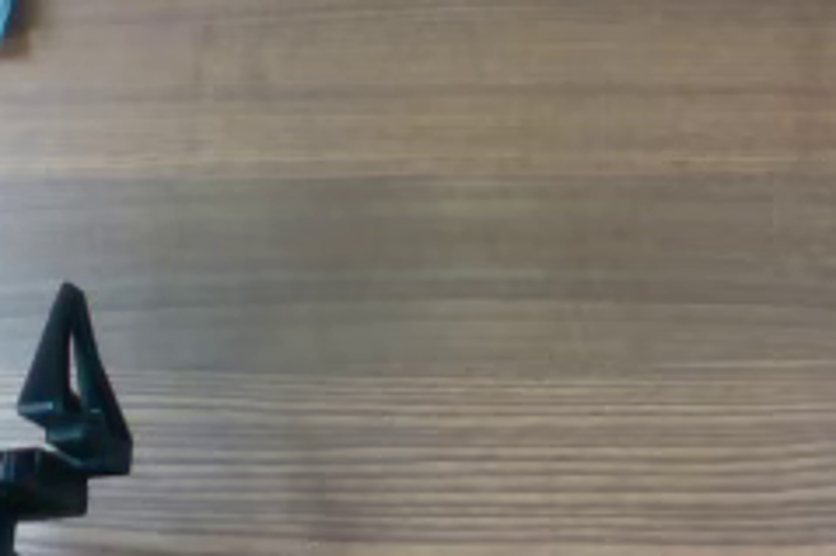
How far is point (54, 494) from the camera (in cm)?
70.2
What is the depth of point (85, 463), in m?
0.724
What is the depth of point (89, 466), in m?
0.728
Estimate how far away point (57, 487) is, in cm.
70.5
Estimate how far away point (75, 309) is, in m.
0.735
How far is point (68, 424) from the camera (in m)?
0.693
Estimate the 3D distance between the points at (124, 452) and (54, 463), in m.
0.032
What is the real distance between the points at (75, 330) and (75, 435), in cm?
6.1
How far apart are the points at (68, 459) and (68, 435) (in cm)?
3.0
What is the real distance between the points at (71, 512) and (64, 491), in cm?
1.7
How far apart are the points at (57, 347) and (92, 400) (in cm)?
4.0
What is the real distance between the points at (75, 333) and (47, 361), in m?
0.039
